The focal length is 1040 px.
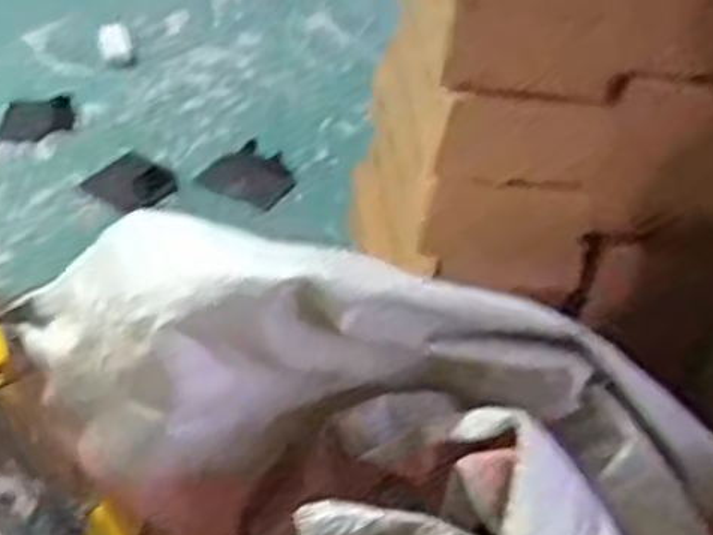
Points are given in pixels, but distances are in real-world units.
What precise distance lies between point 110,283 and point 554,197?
36.3 centimetres

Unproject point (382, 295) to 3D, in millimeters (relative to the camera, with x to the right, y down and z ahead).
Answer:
(16, 20, 756)

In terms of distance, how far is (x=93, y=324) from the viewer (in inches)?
31.53

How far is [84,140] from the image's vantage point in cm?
167.4

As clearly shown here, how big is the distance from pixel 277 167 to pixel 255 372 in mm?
832

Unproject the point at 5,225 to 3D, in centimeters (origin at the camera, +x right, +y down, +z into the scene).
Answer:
(-52.5, -6.3, 148.7)

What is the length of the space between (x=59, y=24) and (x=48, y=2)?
0.274 feet

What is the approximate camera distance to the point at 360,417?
88.9 centimetres

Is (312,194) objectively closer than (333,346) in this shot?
No

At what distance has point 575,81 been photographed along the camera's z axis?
84.6 cm

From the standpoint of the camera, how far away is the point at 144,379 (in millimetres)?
794

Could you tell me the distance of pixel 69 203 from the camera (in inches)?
61.72

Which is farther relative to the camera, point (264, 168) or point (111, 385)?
point (264, 168)

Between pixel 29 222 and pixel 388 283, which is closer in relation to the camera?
pixel 388 283

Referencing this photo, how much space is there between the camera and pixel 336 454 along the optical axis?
836mm

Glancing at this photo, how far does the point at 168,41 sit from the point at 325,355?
1.270 meters

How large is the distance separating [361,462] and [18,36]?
1.419 metres

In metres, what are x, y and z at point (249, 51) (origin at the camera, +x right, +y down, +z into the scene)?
(-0.200, -0.395, 1.890)

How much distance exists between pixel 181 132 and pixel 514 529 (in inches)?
45.42

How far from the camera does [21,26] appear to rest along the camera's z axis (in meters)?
1.954

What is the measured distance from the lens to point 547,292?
920 mm
